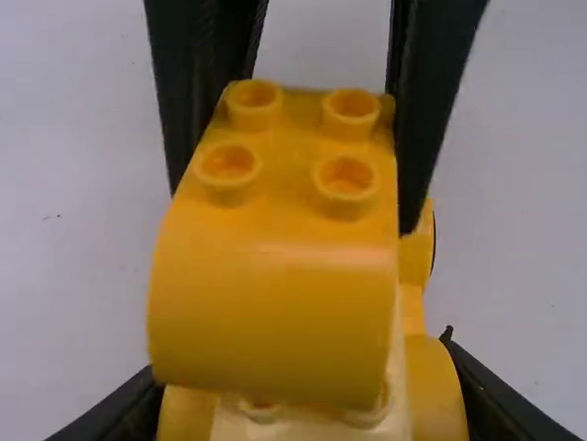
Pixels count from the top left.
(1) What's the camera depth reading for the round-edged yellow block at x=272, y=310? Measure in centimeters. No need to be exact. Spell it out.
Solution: five centimetres
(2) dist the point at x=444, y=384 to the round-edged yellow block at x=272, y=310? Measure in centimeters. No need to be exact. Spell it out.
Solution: four centimetres
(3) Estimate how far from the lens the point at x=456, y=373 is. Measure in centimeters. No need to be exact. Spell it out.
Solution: seven centimetres
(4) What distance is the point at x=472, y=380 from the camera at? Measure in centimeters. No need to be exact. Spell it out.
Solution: seven centimetres
